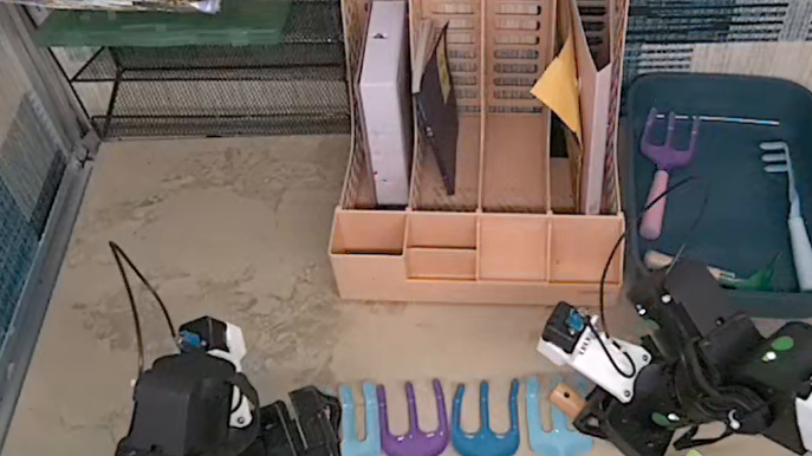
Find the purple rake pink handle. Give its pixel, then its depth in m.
(420, 449), 0.933 m
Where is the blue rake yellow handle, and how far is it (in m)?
(487, 449), 0.936 m
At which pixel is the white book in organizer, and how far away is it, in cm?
(385, 80), 98.6 cm
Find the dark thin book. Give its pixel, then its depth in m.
(436, 92), 1.130 m
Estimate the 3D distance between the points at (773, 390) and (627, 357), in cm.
16.9
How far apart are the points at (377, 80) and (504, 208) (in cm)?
25.0
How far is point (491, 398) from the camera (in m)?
0.98
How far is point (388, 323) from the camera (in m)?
1.05
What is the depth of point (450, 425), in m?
0.95
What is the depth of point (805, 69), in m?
1.23
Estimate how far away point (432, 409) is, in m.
0.97
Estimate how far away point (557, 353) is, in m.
0.77
